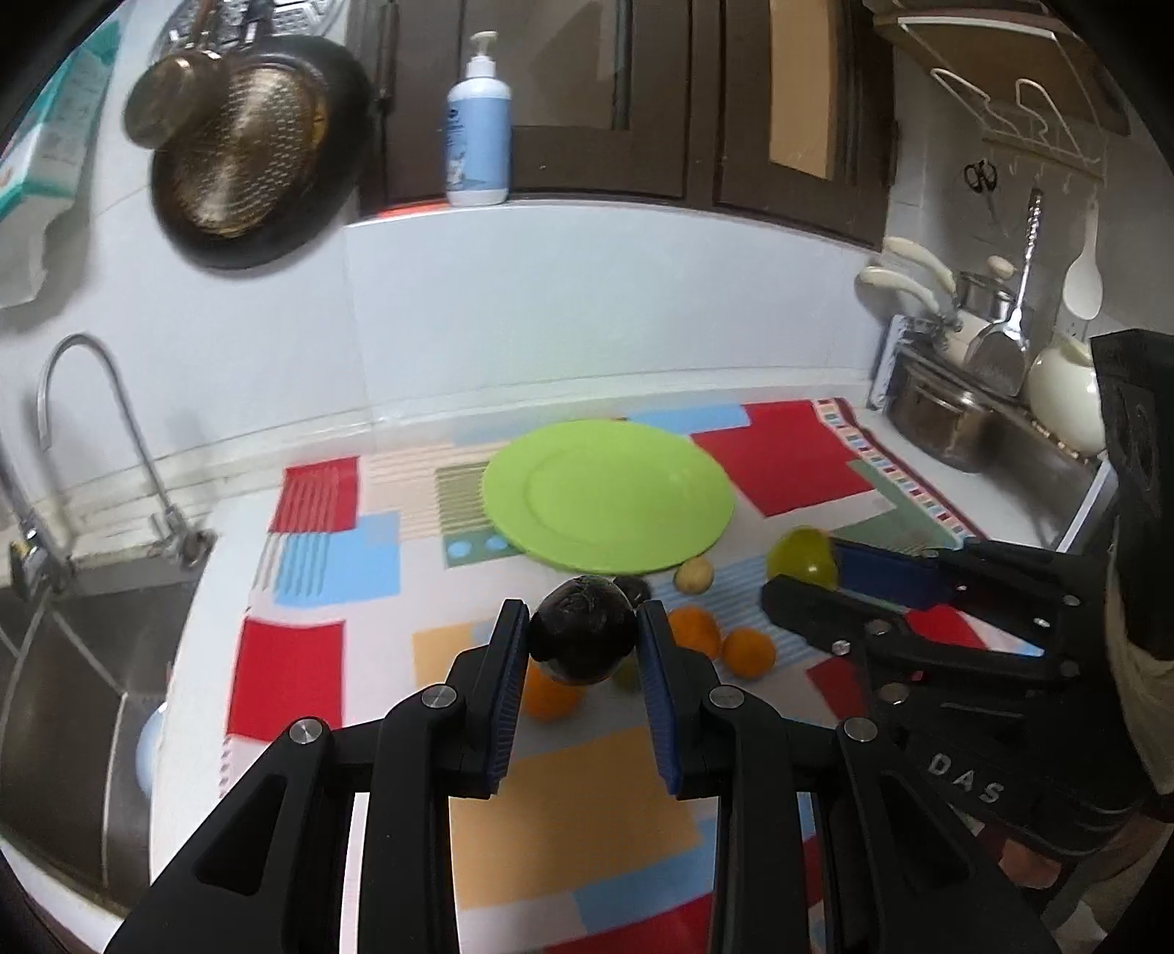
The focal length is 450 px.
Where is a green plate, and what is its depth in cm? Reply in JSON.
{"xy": [585, 494], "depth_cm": 39.9}
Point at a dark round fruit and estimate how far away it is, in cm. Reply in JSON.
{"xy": [580, 634], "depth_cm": 10.4}
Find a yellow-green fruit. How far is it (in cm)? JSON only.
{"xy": [805, 558], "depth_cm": 15.1}
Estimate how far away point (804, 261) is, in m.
0.46
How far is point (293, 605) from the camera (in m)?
0.28
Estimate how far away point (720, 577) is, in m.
0.33
